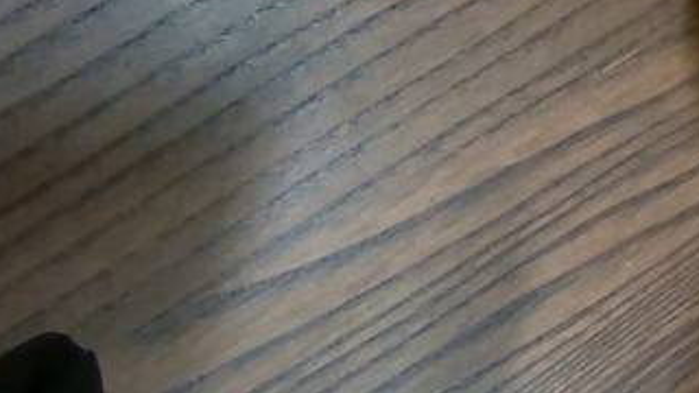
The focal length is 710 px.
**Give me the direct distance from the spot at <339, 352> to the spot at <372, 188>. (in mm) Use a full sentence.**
In the real scene, the spot at <339, 352> and the spot at <372, 188> are separated by 37 millimeters, point to point.

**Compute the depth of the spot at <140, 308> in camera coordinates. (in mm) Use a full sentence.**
The estimated depth of the spot at <140, 308> from the camera is 151 millimeters.

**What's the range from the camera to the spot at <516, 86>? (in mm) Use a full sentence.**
As far as I can tell, the spot at <516, 86> is 166 millimeters from the camera.

